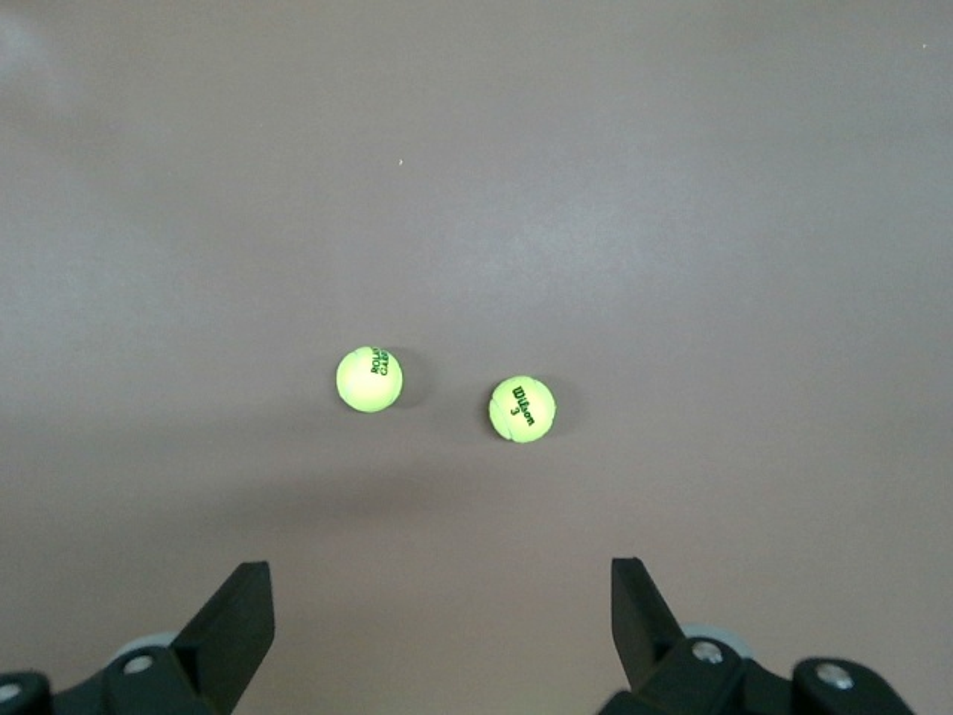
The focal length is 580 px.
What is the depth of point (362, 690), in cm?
66.1
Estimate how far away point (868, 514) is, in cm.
65.1
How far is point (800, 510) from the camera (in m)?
0.65
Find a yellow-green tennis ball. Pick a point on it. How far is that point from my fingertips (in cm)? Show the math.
Where the fingertips would meet: pixel (442, 569), depth ≈ 16.4 cm
Yellow-green tennis ball: pixel (368, 371), depth ≈ 56.9 cm
Forward = object depth - fingertip depth = 56.9 - 16.4 = 40.5 cm
Right of the fingertips ≈ -9.9 cm
Down from the fingertips ≈ -4.8 cm
Distance = √(forward² + right² + down²) = √(40.5² + (-9.9)² + (-4.8)²) = 42.0 cm
